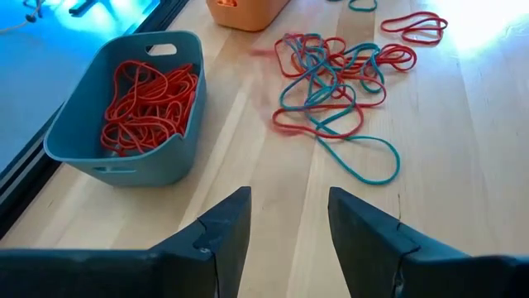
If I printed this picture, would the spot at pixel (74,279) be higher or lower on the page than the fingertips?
In the picture, the spot at pixel (74,279) appears lower than the fingertips.

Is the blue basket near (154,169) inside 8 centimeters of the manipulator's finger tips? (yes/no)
No.

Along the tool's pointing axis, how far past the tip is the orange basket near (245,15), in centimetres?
28.2 centimeters from the fingertips.

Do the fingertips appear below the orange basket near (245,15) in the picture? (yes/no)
Yes.

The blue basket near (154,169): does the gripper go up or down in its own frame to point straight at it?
It's down in the gripper's frame.

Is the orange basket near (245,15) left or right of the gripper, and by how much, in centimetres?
Best guess: 3.9 centimeters to the left.

